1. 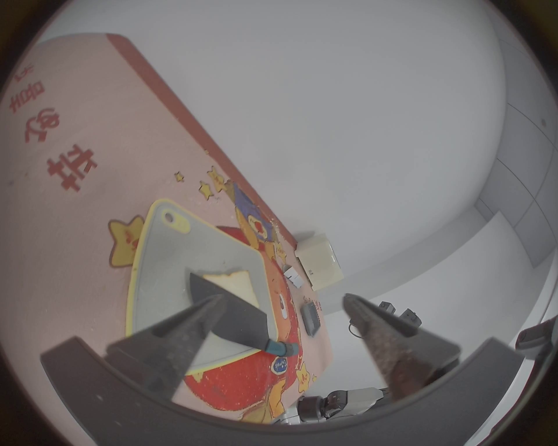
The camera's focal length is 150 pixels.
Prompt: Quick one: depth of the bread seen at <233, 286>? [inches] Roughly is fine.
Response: 8 inches

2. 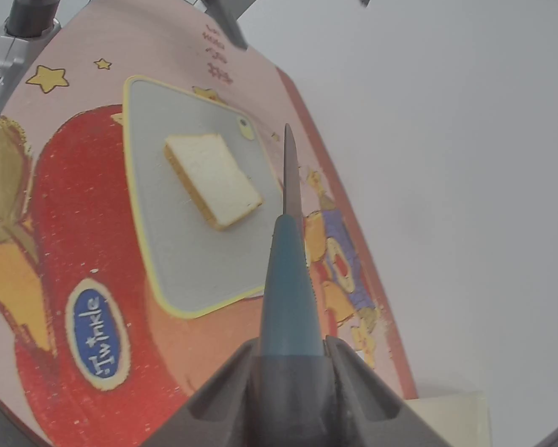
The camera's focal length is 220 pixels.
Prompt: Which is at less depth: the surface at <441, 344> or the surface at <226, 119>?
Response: the surface at <226, 119>

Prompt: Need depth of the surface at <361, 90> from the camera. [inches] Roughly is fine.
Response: 21 inches

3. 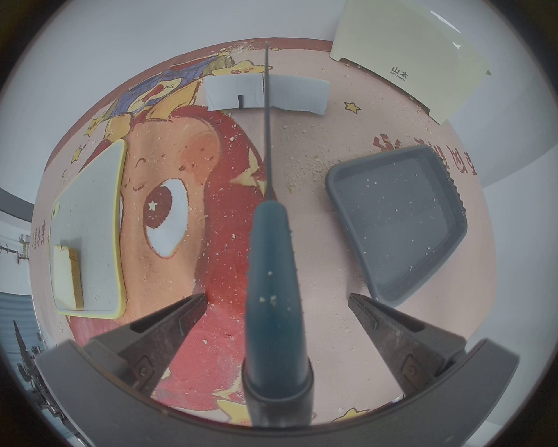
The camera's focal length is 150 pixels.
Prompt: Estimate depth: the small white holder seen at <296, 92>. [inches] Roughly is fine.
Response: 4 inches

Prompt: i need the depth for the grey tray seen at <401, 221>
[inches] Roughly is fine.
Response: 4 inches

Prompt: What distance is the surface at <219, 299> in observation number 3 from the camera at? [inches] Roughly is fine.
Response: 4 inches

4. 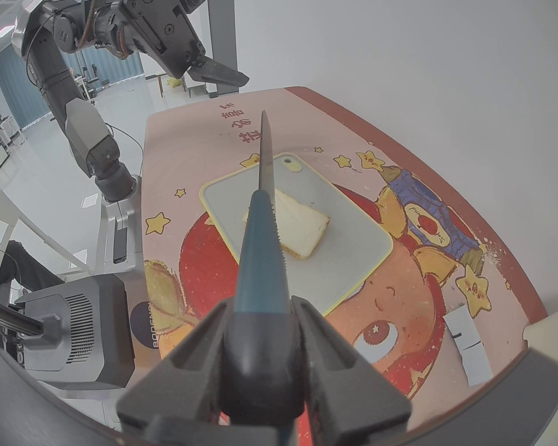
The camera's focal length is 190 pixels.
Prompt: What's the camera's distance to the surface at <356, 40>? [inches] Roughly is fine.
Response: 15 inches

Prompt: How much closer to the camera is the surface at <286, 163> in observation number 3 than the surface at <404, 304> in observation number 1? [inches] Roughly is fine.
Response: 32 inches

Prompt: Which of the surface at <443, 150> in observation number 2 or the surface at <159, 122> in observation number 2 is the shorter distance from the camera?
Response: the surface at <159, 122> in observation number 2

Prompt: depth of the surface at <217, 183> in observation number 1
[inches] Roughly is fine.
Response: 12 inches

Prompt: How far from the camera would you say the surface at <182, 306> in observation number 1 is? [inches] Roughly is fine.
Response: 5 inches

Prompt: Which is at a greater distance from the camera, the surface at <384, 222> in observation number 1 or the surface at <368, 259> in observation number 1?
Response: the surface at <368, 259> in observation number 1

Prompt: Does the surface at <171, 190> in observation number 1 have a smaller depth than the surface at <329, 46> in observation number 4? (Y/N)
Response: Y

